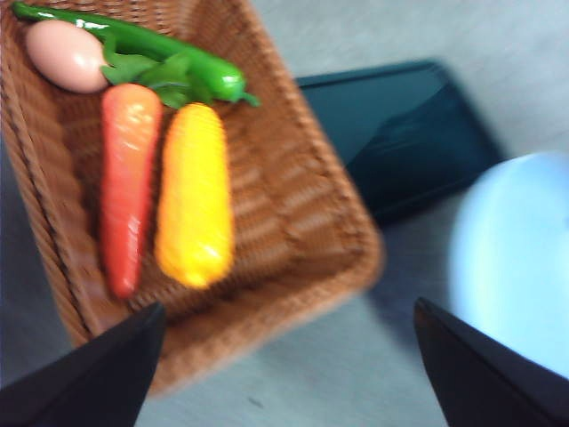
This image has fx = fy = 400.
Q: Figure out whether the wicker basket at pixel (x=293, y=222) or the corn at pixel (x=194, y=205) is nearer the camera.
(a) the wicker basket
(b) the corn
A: b
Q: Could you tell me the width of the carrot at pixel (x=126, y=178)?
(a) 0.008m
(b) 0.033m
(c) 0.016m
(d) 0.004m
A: b
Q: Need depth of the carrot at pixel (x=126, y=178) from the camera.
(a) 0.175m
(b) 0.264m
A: b
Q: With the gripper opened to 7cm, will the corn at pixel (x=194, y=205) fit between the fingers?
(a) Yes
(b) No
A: a
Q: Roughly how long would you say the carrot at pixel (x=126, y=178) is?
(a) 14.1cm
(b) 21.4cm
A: a
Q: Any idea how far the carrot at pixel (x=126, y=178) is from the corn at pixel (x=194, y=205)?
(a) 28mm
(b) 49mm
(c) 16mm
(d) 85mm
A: b
